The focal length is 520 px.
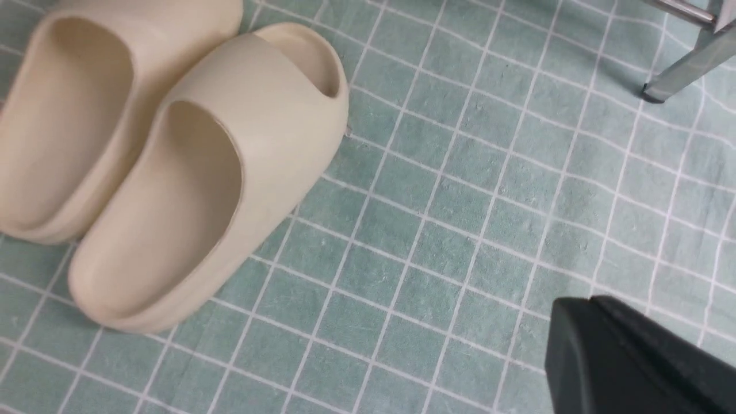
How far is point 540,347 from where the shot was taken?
1.347ft

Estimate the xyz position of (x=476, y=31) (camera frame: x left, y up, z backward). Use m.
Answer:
(-0.098, 0.163, -0.475)

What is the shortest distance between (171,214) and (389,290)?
0.574ft

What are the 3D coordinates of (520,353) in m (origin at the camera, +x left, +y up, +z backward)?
(-0.118, -0.111, -0.408)

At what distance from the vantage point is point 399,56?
462 mm

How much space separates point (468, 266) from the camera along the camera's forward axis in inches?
16.64

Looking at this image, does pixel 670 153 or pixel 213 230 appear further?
pixel 670 153

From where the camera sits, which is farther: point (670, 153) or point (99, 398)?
point (670, 153)

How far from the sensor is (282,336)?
0.40m

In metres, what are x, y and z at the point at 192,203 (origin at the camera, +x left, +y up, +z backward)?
(0.131, 0.006, -0.387)

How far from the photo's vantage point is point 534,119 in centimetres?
45.9

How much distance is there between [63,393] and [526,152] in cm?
40.7

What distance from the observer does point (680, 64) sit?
0.43 meters

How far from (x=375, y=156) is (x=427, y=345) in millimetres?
160

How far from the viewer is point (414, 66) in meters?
0.46

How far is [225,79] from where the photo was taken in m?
0.36

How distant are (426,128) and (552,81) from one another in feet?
0.41

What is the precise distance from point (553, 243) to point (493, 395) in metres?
0.13

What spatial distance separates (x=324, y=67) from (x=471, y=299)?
0.22 m

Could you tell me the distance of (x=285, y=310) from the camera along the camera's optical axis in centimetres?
40.2

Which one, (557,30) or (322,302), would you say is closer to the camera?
(322,302)
